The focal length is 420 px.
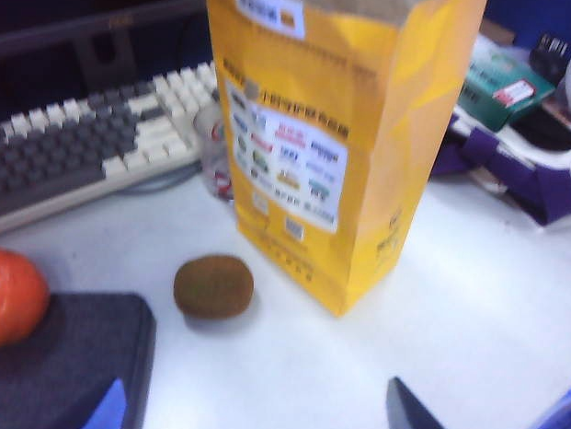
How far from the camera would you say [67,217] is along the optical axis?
47.1 cm

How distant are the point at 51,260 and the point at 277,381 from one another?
0.261m

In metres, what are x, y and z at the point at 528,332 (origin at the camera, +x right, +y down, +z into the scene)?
(0.231, 0.113, 0.395)

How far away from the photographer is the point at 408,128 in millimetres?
256

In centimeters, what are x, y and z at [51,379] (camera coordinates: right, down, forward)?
(-18.3, 12.9, 33.1)

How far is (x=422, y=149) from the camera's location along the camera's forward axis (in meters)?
0.292

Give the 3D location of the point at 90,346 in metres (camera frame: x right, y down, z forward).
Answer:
(-0.161, 0.109, 0.349)

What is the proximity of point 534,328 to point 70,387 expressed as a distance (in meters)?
0.413

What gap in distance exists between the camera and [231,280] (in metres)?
0.369

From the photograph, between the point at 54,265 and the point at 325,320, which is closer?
the point at 325,320

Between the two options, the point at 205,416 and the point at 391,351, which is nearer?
the point at 205,416

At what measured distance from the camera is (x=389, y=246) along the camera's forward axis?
35.4 centimetres

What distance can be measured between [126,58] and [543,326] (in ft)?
1.839

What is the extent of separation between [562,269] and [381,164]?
12.49 inches

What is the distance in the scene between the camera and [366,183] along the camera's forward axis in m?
0.259

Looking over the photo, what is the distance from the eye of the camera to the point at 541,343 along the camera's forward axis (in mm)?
388

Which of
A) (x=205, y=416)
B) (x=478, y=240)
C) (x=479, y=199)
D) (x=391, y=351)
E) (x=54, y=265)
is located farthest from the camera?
(x=479, y=199)

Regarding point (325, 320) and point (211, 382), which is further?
point (325, 320)

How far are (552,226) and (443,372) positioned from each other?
0.798 ft

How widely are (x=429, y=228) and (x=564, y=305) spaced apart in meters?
0.150

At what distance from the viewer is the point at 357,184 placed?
0.266m

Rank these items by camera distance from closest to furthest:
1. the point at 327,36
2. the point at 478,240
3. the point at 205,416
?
the point at 327,36
the point at 205,416
the point at 478,240

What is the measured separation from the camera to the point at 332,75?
224 millimetres
